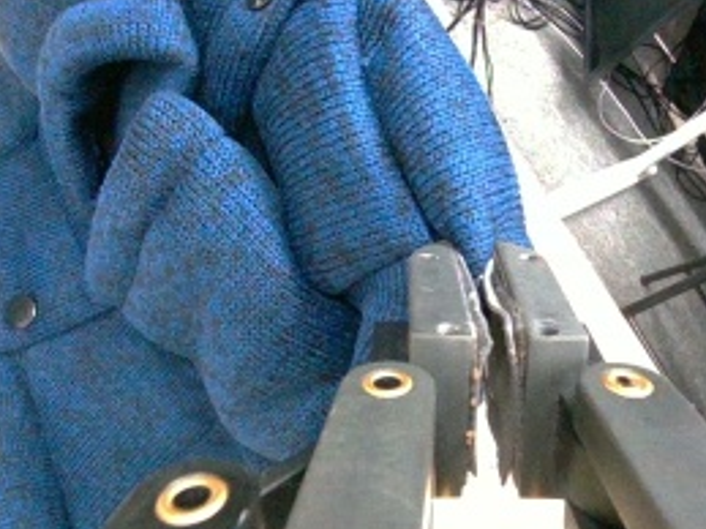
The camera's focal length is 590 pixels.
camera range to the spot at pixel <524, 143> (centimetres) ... 153
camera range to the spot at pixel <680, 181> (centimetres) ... 179
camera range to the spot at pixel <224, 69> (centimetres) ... 13
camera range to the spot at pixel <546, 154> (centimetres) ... 156
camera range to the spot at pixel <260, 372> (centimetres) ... 13
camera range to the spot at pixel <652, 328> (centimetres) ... 146
